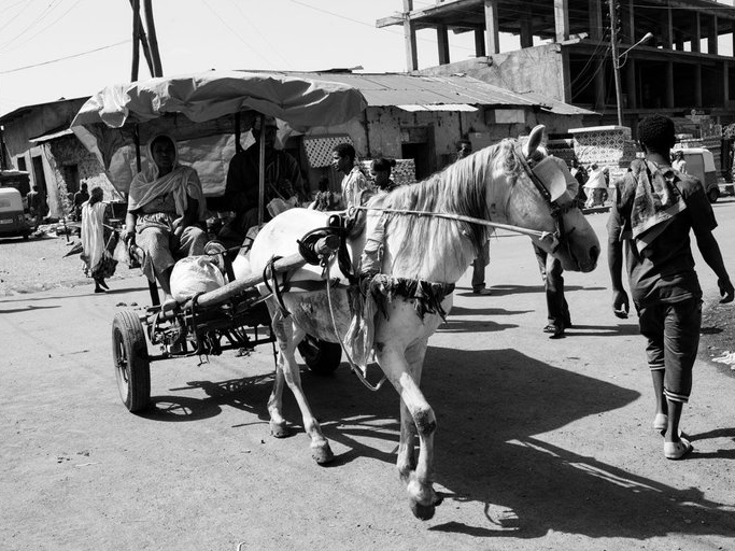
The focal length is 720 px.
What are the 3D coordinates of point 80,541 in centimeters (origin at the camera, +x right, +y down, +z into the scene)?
(-152, 141, 381)

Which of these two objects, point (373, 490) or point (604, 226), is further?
point (604, 226)

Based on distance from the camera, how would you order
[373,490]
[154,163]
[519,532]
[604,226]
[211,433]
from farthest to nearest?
[604,226] > [154,163] > [211,433] > [373,490] > [519,532]

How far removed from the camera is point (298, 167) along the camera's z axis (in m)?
6.85

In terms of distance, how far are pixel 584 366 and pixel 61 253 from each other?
19.0 metres

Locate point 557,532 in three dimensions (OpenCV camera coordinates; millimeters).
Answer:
(941, 1268, 3599)

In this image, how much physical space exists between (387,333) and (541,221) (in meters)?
1.03

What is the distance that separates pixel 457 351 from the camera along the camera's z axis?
7.49 metres

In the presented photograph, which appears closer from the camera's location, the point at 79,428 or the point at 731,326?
the point at 79,428

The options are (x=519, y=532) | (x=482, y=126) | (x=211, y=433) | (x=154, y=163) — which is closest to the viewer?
(x=519, y=532)

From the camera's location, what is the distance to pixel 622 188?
4489 mm

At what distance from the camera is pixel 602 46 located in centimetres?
3803

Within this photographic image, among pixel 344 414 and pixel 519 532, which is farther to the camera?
pixel 344 414

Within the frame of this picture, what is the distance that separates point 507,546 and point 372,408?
2.43 meters

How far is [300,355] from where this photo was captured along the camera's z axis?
293 inches

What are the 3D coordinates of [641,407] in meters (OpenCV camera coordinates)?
(2.02, 0.97, 5.38)

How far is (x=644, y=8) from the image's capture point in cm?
4470

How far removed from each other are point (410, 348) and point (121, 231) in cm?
372

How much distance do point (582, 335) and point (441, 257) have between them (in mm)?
4463

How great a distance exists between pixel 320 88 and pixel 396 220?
2371mm

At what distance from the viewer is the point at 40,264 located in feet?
64.2

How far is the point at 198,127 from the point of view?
7.19m

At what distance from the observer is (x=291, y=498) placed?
13.8ft
